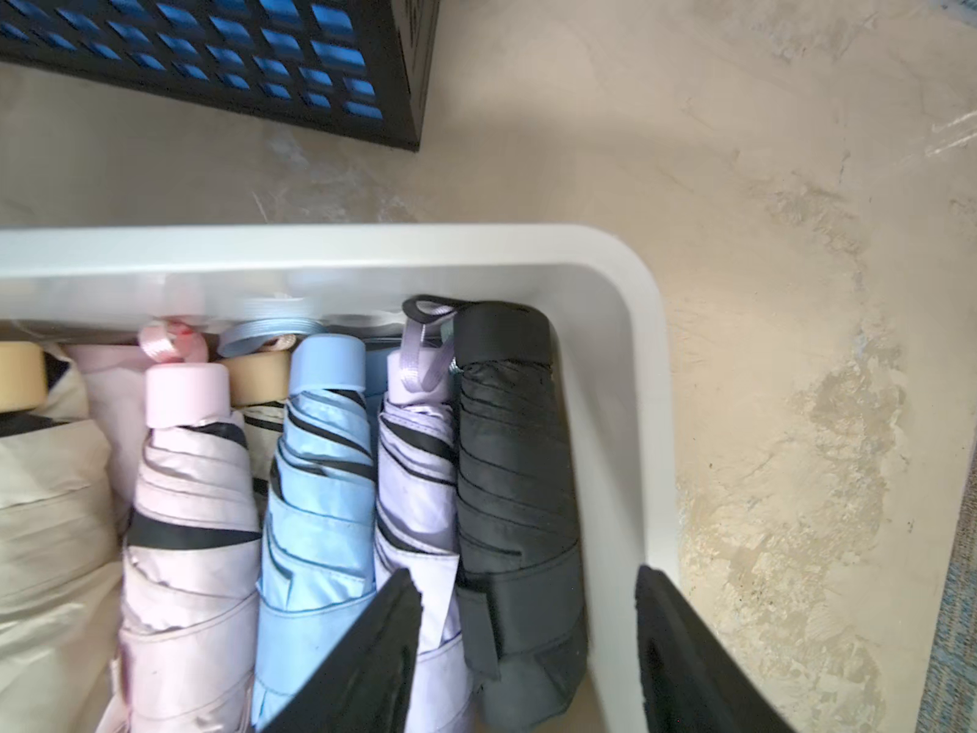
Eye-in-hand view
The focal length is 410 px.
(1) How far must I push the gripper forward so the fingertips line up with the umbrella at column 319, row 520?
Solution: approximately 6.0 cm
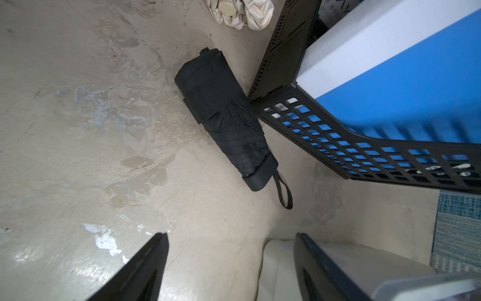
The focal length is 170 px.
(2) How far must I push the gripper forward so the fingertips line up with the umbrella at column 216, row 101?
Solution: approximately 11.5 cm
